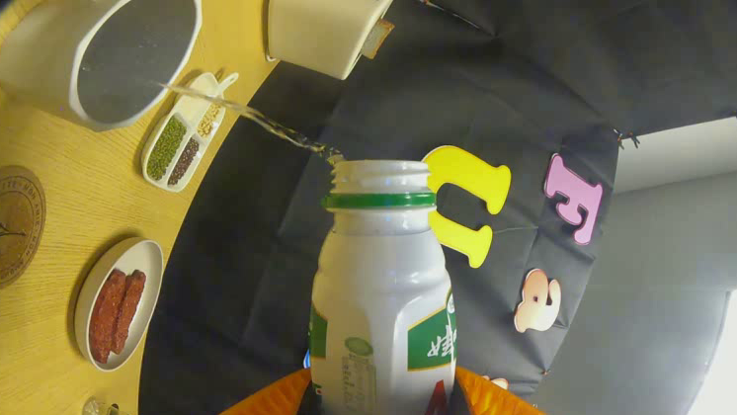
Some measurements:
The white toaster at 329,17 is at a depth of 16.0 inches.
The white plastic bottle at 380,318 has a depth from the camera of 3.5 inches.
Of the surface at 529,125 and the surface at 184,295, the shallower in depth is the surface at 184,295.
